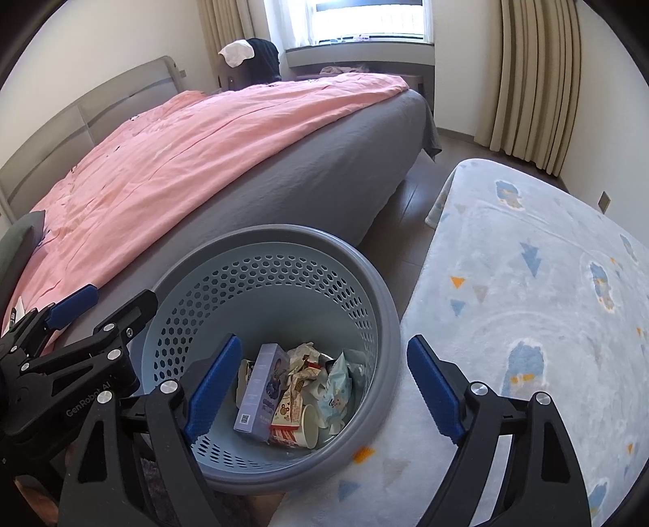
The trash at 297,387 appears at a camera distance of 33.1 centimetres.
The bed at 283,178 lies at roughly 36.7 centimetres from the camera.
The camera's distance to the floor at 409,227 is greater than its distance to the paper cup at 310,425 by 64.8 centimetres.
